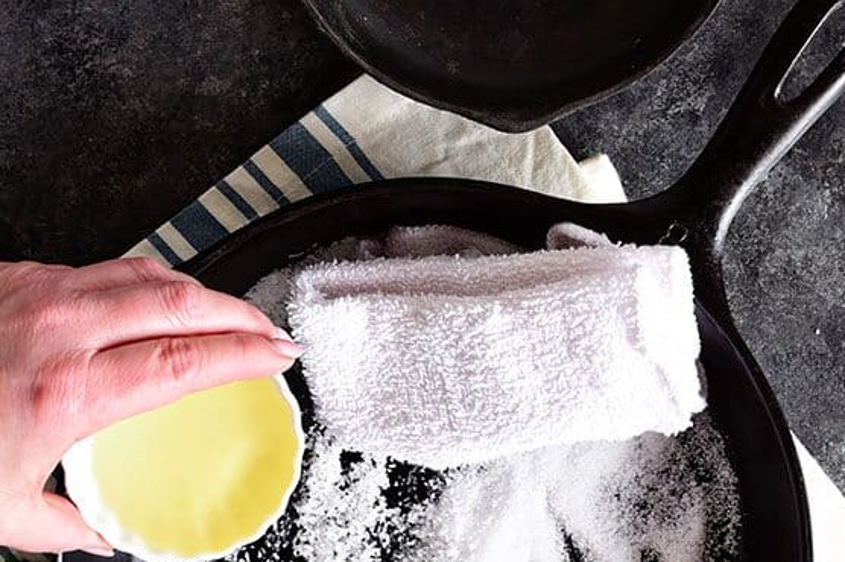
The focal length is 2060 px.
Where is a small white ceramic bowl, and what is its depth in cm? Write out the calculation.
Pixel: (129, 539)
Edges: (81, 512), (300, 476)
Size in the image = √((300 - 81)² + (512 - 476)²) = 222 px
Physical size ≈ 7.9 cm
Depth = focal length × physical size / size in the image = 2060 × 7.9 / 222 = 73.3 cm
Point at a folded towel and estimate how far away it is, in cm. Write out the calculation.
Pixel: (499, 345)
Edges: (304, 348), (696, 339)
Size in the image = √((696 - 304)² + (348 - 339)²) = 392 px
Physical size ≈ 14.1 cm
Depth = focal length × physical size / size in the image = 2060 × 14.1 / 392 = 74.1 cm
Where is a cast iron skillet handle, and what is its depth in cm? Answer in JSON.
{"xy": [775, 116], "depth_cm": 74.1}
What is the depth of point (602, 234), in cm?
74.3
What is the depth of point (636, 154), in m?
0.820
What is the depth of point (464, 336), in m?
0.736
